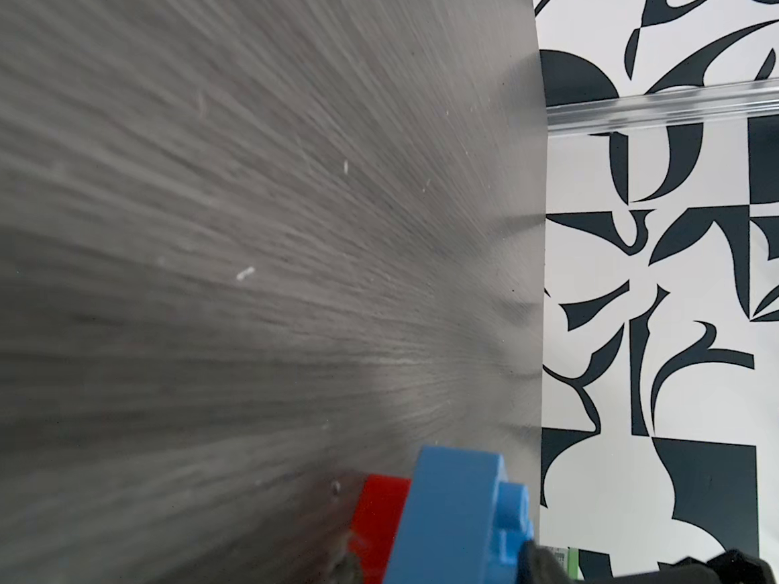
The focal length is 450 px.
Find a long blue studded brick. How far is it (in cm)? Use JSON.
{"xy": [465, 519], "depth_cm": 8.8}
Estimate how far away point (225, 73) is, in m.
0.068
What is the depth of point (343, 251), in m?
0.104
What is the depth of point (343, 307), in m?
0.104
